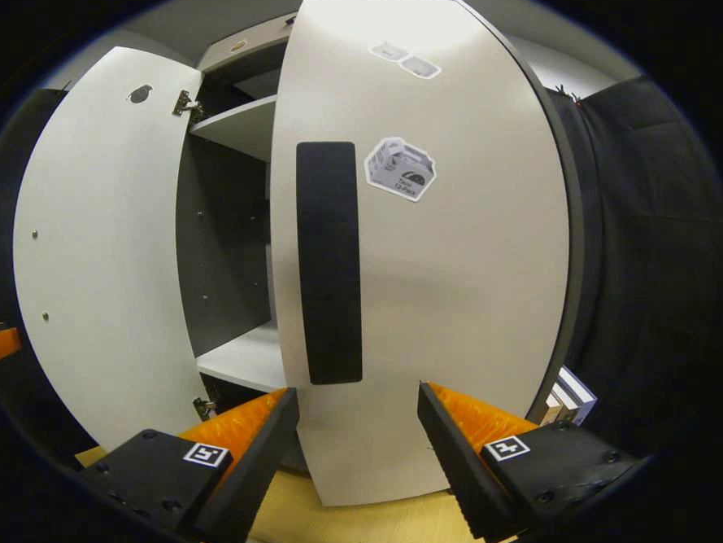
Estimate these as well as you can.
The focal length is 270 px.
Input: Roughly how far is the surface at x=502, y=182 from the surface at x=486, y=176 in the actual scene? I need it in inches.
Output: 0.6
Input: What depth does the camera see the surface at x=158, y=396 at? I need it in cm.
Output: 24.3
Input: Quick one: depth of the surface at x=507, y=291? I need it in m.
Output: 0.201
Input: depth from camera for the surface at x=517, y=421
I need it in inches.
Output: 3.3
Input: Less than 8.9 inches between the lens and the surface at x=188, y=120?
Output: No.
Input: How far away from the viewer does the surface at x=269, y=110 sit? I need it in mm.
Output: 305
